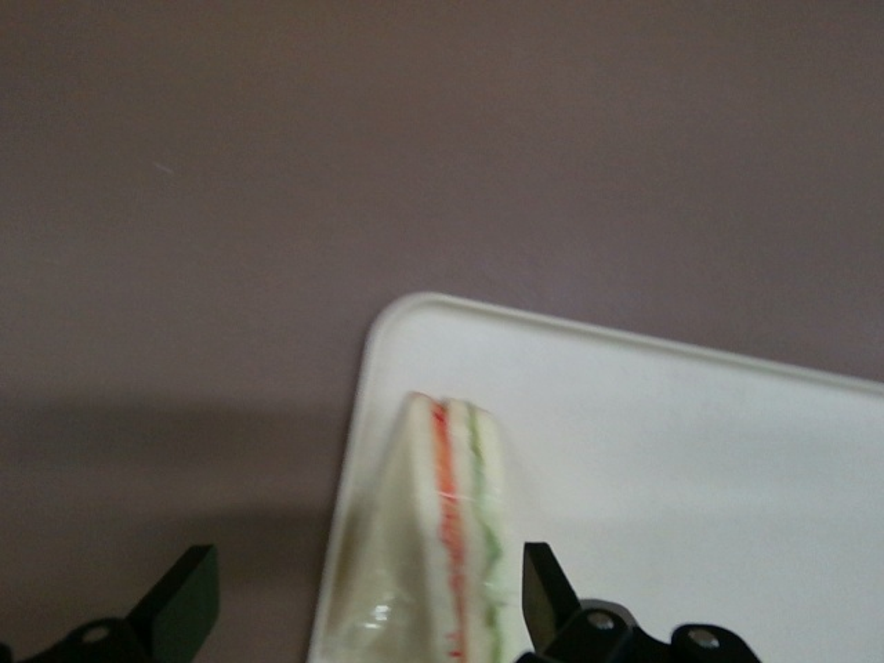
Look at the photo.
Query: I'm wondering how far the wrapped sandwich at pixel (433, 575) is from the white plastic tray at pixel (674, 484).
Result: I'd say 15.9 cm.
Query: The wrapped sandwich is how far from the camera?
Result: I'd estimate 25.3 cm.
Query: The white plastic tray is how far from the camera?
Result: Its depth is about 31.9 cm.
